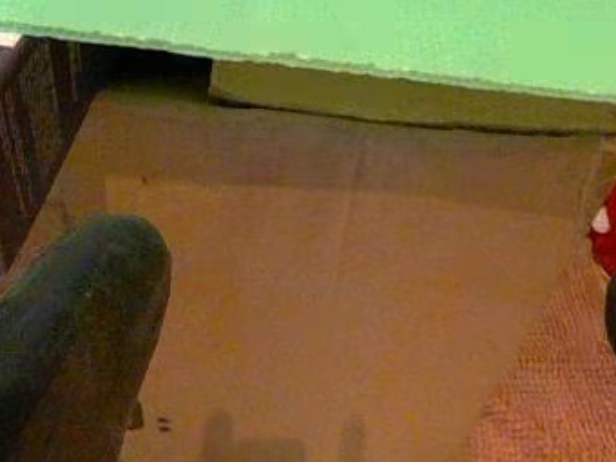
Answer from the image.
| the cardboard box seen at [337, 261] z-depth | 31cm. |
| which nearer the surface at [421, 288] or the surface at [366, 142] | The surface at [366, 142]. |
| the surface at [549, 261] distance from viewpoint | 31cm. |
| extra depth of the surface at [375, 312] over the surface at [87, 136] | 9cm. |
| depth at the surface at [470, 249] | 30cm. |
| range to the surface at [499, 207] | 28cm. |
